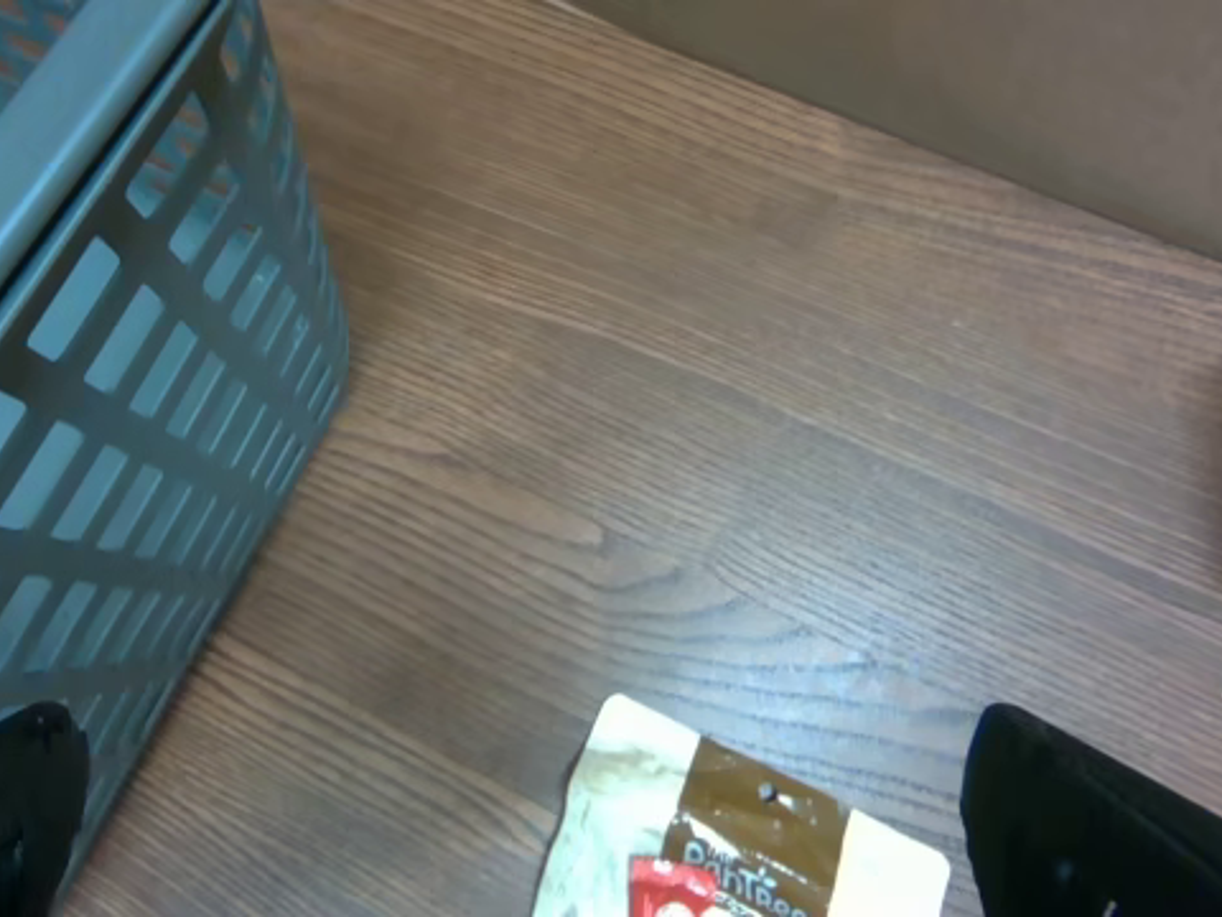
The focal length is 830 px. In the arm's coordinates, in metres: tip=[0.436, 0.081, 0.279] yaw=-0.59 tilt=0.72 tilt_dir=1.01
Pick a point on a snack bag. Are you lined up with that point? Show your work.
Snack bag: at (678, 803)
Where the gripper would land, going straight down: (526, 705)
Error right in the image ≈ 0.065 m
Error up in the image ≈ -0.040 m
Image right, in the arm's axes = (cos(yaw), sin(yaw)) = (cos(-0.59), sin(-0.59)) = (0.831, -0.556)
Image up, in the arm's axes = (-sin(yaw), cos(yaw)) = (0.556, 0.831)
Move = error right · image right + error up · image up = 0.065 · (0.831, -0.556) + (-0.040) · (0.556, 0.831) = (0.032, -0.069) m
Goal = tip + move = (0.436, 0.081) + (0.032, -0.069) = (0.468, 0.012) m
Distance to move = √(0.032² + (-0.069)²) = 0.076 m
Lined up (within 0.02 m)? 0.076 ≥ 0.02, so no
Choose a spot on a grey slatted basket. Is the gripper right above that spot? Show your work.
Grey slatted basket: at (16, 462)
Where the gripper would land, going straight down: (526, 705)
Error right in the image ≈ -0.108 m
Error up in the image ≈ 0.053 m
Image right, in the arm's axes = (cos(yaw), sin(yaw)) = (cos(-0.59), sin(-0.59)) = (0.831, -0.556)
Image up, in the arm's axes = (-sin(yaw), cos(yaw)) = (0.556, 0.831)
Move = error right · image right + error up · image up = -0.108 · (0.831, -0.556) + 0.053 · (0.556, 0.831) = (-0.060, 0.104) m
Goal = tip + move = (0.436, 0.081) + (-0.060, 0.104) = (0.376, 0.185) m
Distance to move = √((-0.060)² + 0.104²) = 0.120 m
Lined up (within 0.02 m)? 0.120 ≥ 0.02, so no
